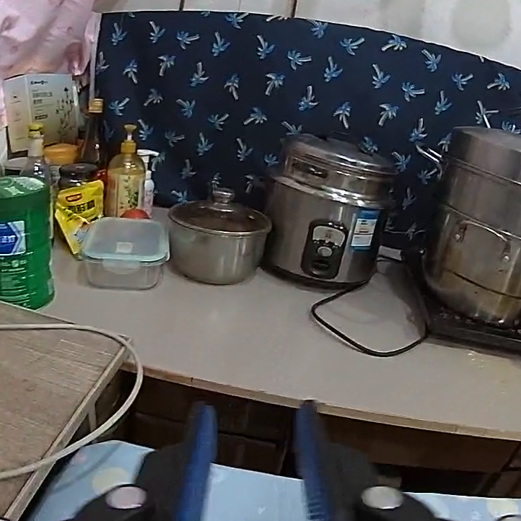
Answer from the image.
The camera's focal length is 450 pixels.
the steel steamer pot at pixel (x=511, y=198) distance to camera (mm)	611
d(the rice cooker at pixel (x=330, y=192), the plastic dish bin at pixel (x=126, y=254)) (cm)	35.9
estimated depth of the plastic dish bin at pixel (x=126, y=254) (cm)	69.1
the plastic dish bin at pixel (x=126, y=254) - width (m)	0.144
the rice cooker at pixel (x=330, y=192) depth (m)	0.746
